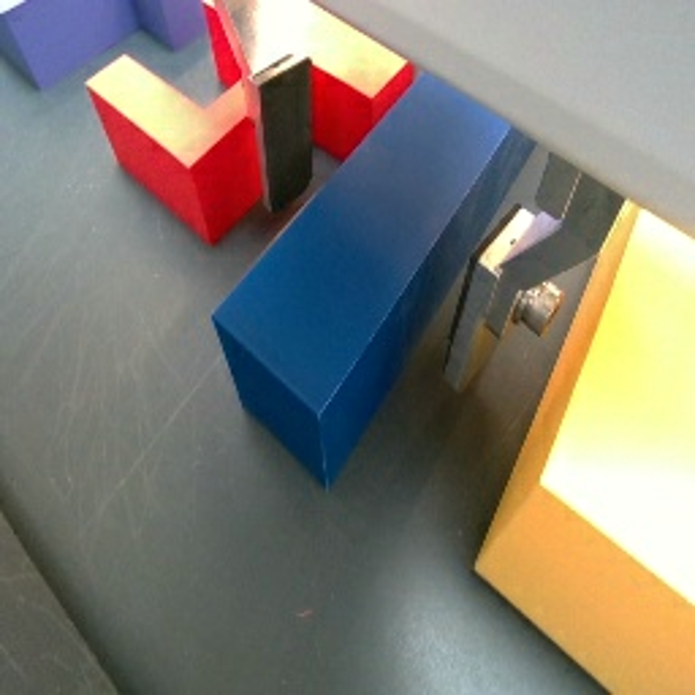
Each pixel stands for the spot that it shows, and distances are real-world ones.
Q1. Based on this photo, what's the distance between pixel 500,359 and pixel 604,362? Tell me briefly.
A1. They're about 6.4 cm apart.

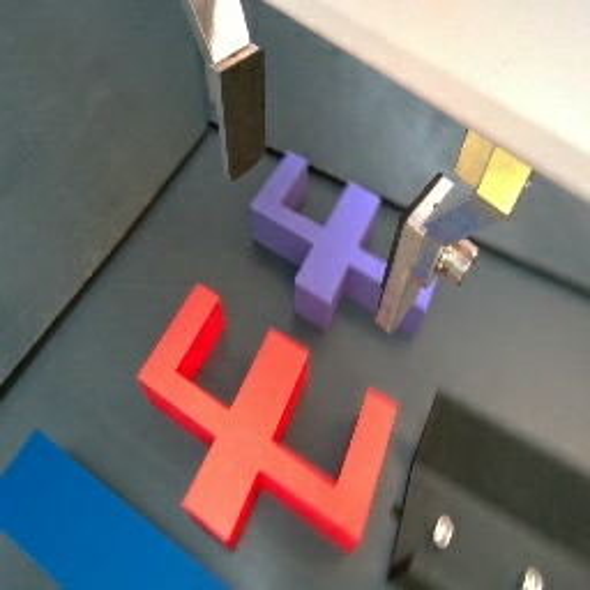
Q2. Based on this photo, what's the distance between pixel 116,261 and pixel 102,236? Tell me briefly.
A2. They're about 2.0 cm apart.

